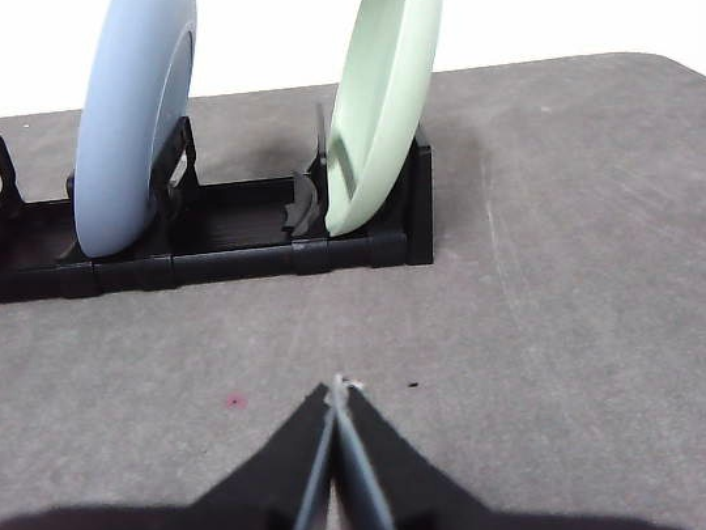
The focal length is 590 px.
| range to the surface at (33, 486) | 255 mm |
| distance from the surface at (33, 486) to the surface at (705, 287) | 360 mm |
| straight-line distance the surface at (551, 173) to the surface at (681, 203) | 97 mm |
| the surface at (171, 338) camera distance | 336 mm |
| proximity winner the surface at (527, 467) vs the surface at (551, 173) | The surface at (527, 467) |
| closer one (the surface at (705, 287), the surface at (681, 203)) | The surface at (705, 287) |
